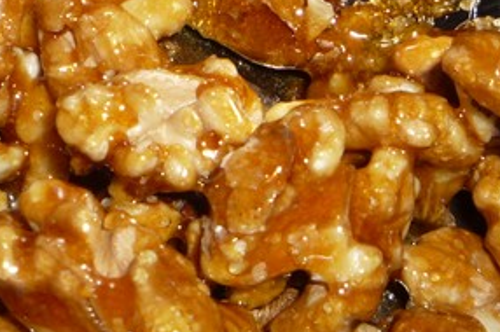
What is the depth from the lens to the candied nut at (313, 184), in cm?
16.8
